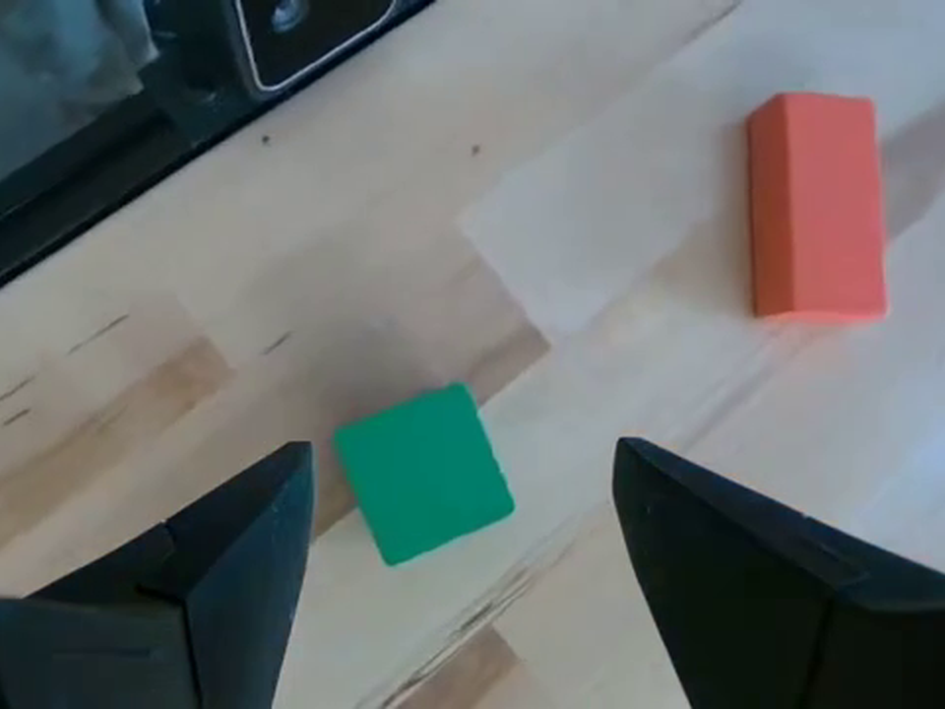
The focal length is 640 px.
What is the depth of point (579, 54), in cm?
18.2
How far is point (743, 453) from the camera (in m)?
0.175
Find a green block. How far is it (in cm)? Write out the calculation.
Pixel: (418, 455)
Opposite edges: (358, 500), (489, 446)
Size in pixels = sqrt((489 - 358)^2 + (500 - 446)^2) = 142 px
True size ≈ 2.9 cm
Distance = focal length * true size / size in pixels = 640 * 2.9 / 142 = 13.1 cm
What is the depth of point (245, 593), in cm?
7.4
